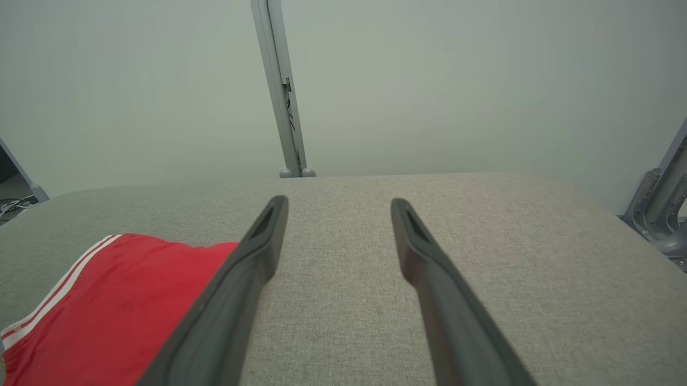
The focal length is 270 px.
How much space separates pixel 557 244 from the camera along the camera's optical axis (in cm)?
29.5

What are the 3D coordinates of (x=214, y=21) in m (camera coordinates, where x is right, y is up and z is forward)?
(-0.296, 0.392, 0.603)

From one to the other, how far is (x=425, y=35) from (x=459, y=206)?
1.384 ft

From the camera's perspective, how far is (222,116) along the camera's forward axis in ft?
2.38

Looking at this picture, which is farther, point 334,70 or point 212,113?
point 212,113

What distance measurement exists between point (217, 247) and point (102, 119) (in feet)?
2.59

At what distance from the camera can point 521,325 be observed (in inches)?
8.68

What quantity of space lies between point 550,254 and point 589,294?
0.05 metres

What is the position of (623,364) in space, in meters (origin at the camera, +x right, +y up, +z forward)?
(0.218, -0.136, 0.185)

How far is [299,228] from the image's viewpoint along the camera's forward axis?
0.35m

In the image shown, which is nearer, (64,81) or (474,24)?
(474,24)

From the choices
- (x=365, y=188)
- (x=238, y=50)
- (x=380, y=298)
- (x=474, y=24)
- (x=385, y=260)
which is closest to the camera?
(x=380, y=298)

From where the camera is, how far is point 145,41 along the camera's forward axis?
63.6cm

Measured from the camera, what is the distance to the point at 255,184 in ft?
1.61

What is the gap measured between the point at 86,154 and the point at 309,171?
74.9cm

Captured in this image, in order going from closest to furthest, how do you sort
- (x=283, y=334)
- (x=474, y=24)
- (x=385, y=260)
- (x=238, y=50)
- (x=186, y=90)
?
(x=283, y=334) → (x=385, y=260) → (x=474, y=24) → (x=238, y=50) → (x=186, y=90)

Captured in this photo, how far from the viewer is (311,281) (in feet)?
0.89

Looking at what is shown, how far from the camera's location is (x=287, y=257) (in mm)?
303

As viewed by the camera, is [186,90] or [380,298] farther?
[186,90]

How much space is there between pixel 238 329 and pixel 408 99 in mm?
676

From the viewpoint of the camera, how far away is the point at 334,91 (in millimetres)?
667

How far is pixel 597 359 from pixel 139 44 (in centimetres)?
97.8

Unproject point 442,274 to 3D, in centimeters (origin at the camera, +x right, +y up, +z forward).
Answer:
(2.8, -2.4, 7.2)
